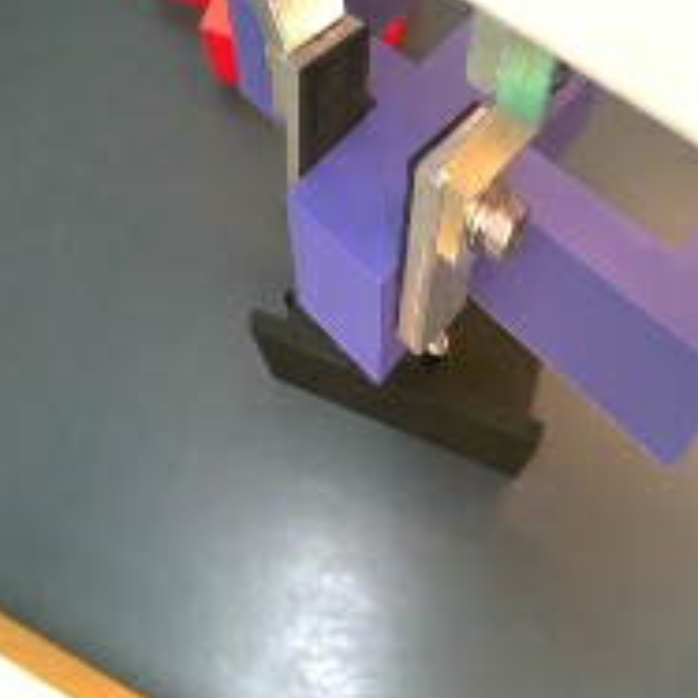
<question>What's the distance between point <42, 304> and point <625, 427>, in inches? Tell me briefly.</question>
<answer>A straight line from point <42, 304> to point <625, 427> would be 11.2 inches long.</answer>
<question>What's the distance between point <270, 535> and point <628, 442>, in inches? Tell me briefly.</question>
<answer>A straight line from point <270, 535> to point <628, 442> would be 6.5 inches long.</answer>
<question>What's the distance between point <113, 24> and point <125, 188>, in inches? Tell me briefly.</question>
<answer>A straight line from point <113, 24> to point <125, 188> would be 3.5 inches long.</answer>
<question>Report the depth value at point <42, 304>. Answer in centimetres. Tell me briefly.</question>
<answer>Looking through the camera, point <42, 304> is about 30.9 centimetres away.</answer>
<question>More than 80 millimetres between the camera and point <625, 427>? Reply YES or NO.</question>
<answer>YES</answer>
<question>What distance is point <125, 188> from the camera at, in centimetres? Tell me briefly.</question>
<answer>The distance from the camera to point <125, 188> is 32.4 centimetres.</answer>
